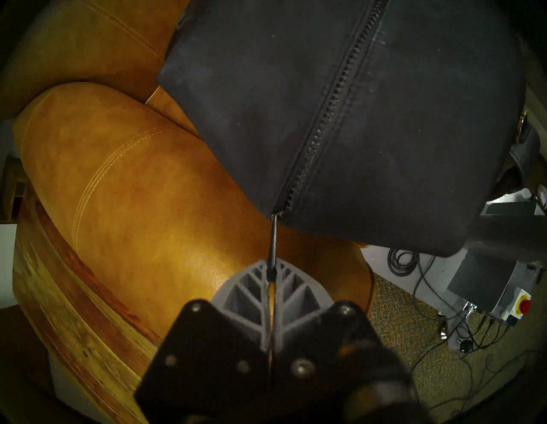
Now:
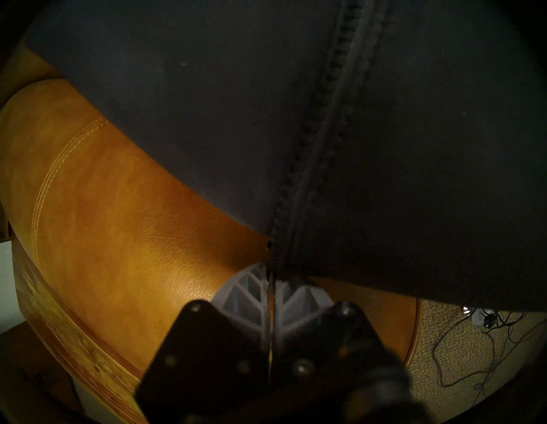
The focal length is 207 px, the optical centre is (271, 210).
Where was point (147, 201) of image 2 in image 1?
[188, 191]
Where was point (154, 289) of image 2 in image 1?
[186, 250]
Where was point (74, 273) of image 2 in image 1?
[118, 238]
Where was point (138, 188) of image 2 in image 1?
[182, 183]
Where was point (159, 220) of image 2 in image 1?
[196, 205]
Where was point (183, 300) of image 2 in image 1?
[205, 258]
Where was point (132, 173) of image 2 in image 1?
[178, 172]
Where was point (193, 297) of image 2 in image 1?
[213, 256]
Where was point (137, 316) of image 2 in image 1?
[168, 269]
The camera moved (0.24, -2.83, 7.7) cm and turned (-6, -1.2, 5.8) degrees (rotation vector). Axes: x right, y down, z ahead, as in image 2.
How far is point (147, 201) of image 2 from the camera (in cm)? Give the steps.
Match in image 1: (188, 191)
Lens distortion: too large to triangulate
Depth ≈ 15.0 cm
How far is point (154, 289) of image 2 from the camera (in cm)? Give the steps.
Match in image 1: (186, 250)
Lens distortion: too large to triangulate
Depth ≈ 13.7 cm
